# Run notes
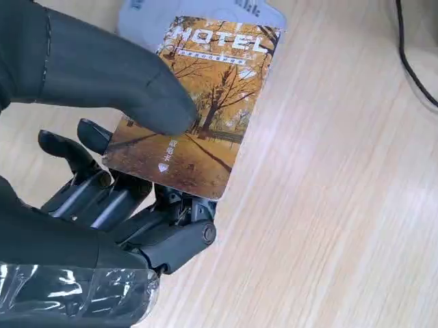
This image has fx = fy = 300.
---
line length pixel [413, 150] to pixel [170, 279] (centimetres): 26
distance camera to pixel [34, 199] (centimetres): 20
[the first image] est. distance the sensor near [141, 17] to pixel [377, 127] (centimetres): 23
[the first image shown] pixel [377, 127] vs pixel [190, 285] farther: pixel [377, 127]
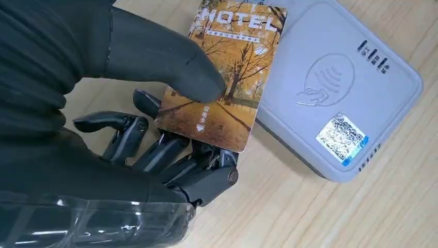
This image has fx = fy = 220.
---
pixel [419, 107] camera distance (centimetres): 14
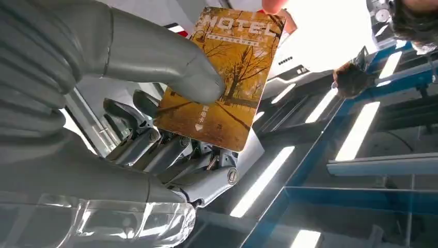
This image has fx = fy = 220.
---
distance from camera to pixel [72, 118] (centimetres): 251
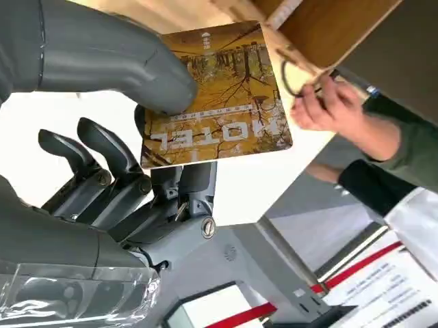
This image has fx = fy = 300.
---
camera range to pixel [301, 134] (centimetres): 58
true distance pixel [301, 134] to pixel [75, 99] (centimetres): 42
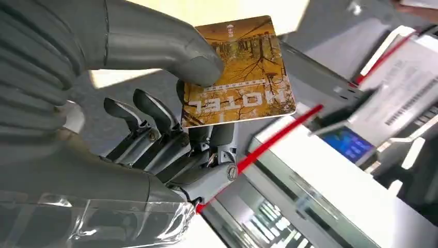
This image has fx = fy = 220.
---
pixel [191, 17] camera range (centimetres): 39
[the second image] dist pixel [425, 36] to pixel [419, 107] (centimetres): 4
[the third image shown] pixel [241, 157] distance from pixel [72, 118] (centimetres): 218
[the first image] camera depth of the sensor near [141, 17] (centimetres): 23
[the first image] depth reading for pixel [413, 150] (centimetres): 30
